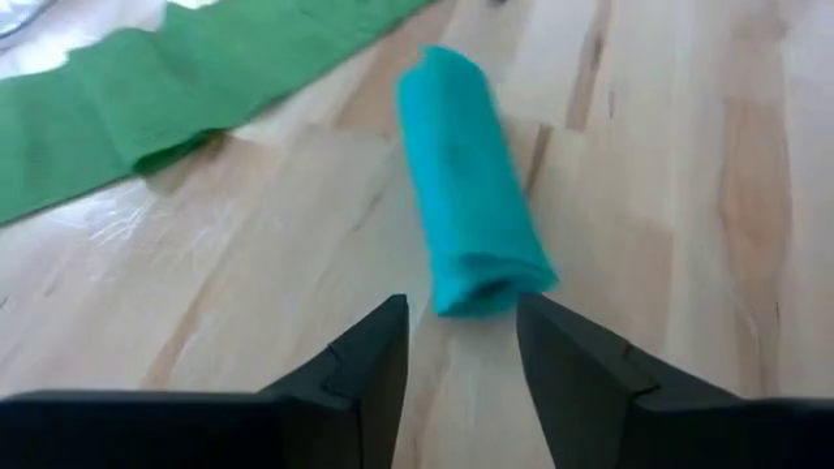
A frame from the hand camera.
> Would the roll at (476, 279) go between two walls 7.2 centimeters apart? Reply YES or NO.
YES
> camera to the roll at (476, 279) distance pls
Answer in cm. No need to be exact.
~14 centimeters
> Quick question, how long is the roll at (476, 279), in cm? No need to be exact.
~11 centimeters
